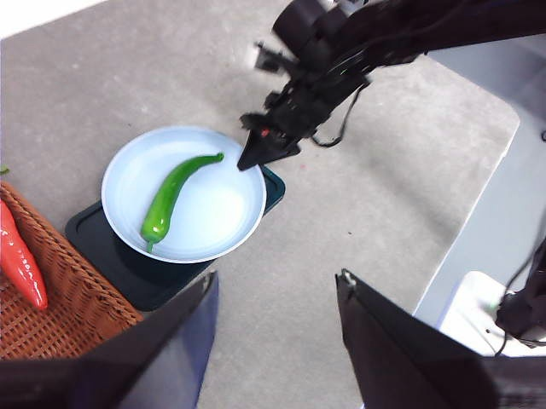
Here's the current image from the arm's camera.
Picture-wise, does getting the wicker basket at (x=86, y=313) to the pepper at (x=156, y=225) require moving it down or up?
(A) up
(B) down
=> A
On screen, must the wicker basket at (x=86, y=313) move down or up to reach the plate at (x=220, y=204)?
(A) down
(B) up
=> B
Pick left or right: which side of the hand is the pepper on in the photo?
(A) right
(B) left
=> B
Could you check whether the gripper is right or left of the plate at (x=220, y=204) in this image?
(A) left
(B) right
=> B
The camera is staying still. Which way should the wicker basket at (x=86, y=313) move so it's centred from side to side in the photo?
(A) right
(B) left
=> A
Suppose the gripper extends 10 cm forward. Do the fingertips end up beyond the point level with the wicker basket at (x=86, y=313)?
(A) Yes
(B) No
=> B
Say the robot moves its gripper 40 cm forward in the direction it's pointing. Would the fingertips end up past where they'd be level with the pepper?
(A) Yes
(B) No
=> A
